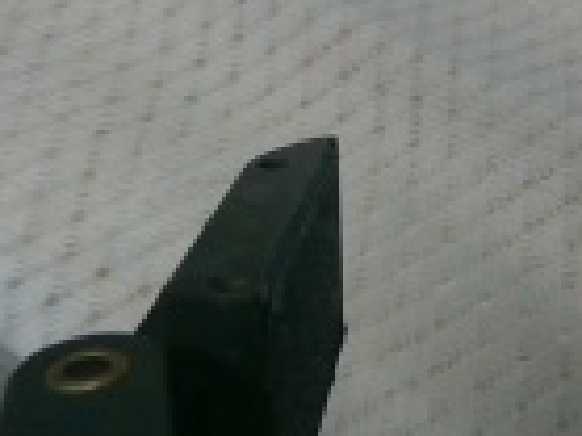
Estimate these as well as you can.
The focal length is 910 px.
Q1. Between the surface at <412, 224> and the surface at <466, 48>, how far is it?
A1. Around 3.4 cm.

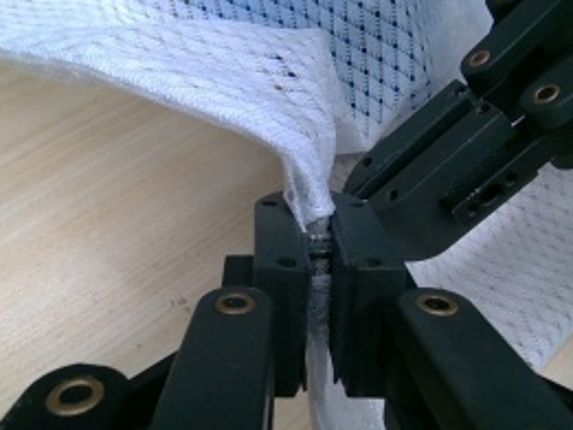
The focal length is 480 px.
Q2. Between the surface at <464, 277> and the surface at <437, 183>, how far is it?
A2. Around 9.8 cm.

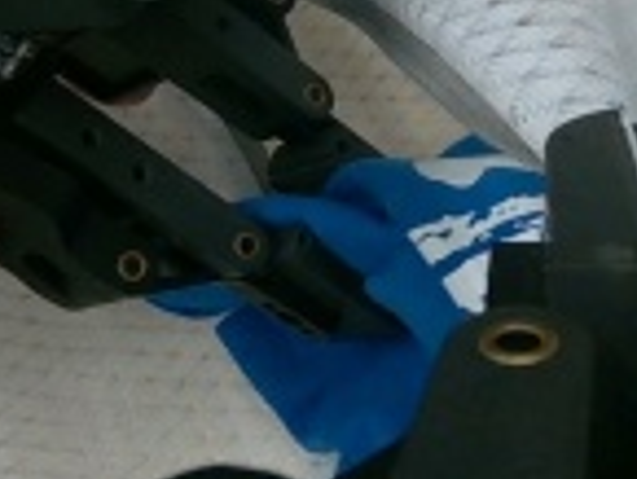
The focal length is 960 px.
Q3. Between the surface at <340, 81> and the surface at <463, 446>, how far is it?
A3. Around 19.9 cm.

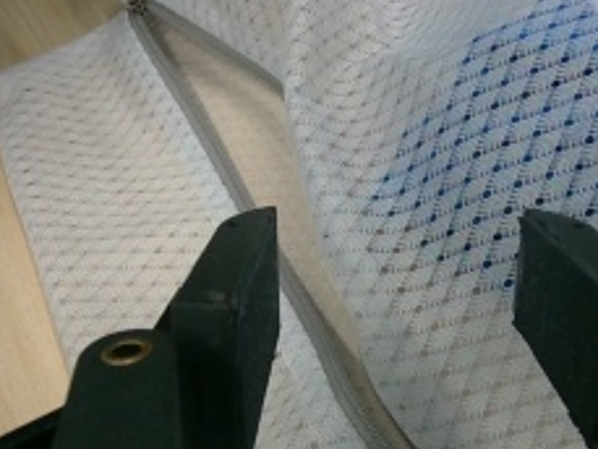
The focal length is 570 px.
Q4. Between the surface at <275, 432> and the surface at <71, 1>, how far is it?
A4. Around 21.7 cm.

